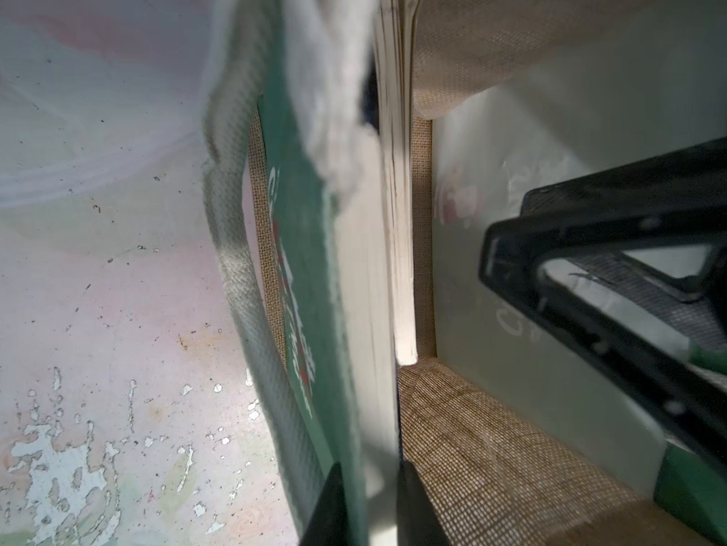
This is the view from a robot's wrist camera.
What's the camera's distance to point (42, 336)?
8.6 inches

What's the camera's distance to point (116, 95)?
8.5 inches

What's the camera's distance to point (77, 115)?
8.3 inches

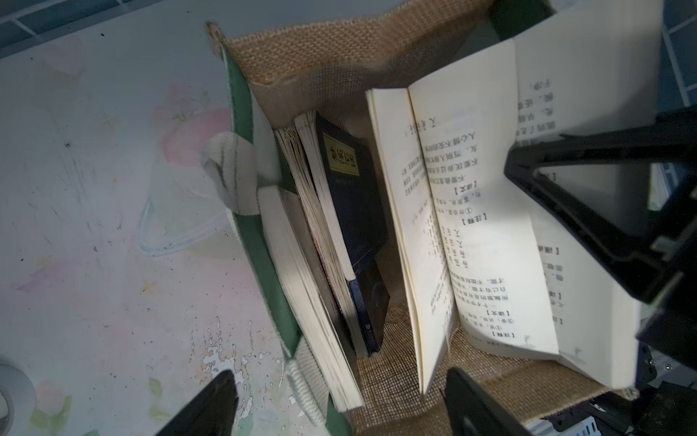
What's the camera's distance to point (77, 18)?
12.6 inches

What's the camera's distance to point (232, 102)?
4.9 inches

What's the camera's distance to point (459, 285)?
6.8 inches

